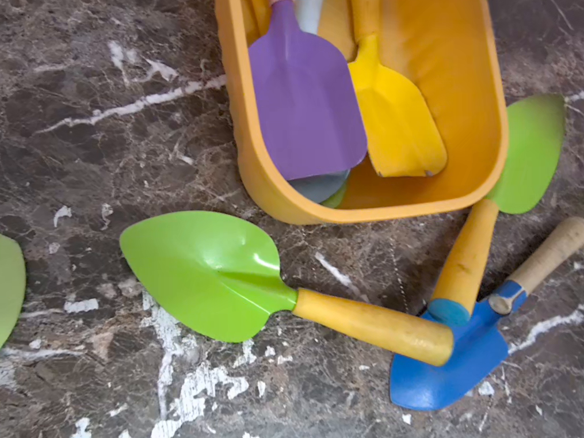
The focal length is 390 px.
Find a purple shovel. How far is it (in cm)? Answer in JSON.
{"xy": [310, 118], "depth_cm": 23.8}
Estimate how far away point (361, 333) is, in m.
0.244
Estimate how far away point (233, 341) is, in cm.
23.9
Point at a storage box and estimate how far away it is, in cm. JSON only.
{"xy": [436, 26], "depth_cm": 25.3}
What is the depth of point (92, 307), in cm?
22.7
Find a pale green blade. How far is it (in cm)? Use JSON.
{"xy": [536, 115], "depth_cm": 30.9}
